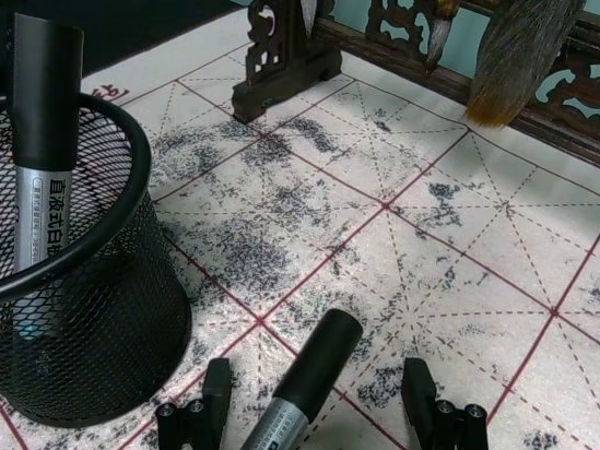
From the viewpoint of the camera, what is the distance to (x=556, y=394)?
6.94 inches

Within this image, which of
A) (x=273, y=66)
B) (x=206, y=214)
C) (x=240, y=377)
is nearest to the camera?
(x=240, y=377)

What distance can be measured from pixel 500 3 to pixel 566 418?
16.8 cm

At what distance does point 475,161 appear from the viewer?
27.3 centimetres

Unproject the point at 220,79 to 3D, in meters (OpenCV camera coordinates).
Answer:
(-0.061, -0.111, 0.330)

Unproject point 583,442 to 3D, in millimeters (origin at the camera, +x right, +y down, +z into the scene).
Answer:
(110, 85, 164)

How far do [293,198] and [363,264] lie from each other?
0.059 meters

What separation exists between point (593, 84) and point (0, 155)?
0.792 feet

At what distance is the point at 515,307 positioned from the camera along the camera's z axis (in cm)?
20.3

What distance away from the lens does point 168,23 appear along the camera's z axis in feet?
1.267

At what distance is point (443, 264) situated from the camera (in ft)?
0.718

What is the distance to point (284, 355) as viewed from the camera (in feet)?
0.608

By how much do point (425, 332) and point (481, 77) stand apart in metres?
0.115

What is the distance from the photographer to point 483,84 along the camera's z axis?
0.188m

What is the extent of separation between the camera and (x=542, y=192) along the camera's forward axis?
0.840ft

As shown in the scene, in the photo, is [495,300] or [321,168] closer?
[495,300]

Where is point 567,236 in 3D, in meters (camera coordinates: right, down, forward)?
(0.146, 0.006, 0.234)

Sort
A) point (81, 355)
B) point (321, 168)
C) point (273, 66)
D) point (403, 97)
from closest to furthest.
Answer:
1. point (81, 355)
2. point (321, 168)
3. point (273, 66)
4. point (403, 97)

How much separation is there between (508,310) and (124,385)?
0.171 metres

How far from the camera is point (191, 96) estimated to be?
31.4 centimetres

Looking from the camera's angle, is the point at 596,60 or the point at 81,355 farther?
the point at 596,60

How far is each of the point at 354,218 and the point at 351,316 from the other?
0.228 feet

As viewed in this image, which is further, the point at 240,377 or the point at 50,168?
the point at 240,377
